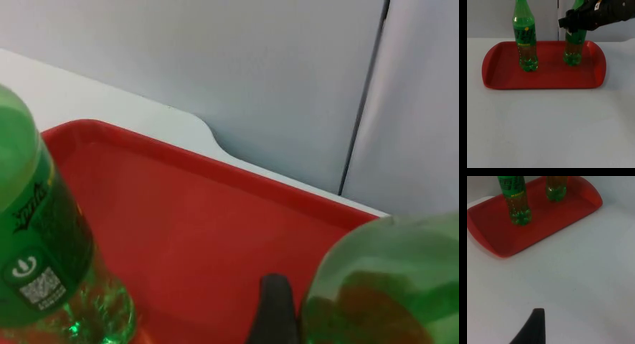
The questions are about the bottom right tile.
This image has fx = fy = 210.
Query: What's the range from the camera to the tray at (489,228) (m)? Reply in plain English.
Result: The tray at (489,228) sits 0.615m from the camera.
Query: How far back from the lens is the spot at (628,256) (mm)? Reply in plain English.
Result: The camera is separated from the spot at (628,256) by 508mm.
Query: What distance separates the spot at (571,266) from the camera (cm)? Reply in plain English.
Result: Along the camera's viewing axis, the spot at (571,266) is 50.4cm out.
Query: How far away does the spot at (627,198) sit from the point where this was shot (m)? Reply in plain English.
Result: From the lens, the spot at (627,198) is about 0.655m away.
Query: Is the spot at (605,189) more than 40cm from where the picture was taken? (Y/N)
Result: Y
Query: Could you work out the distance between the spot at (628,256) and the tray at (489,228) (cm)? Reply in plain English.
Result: The real-world distance between the spot at (628,256) and the tray at (489,228) is approximately 38.2cm.
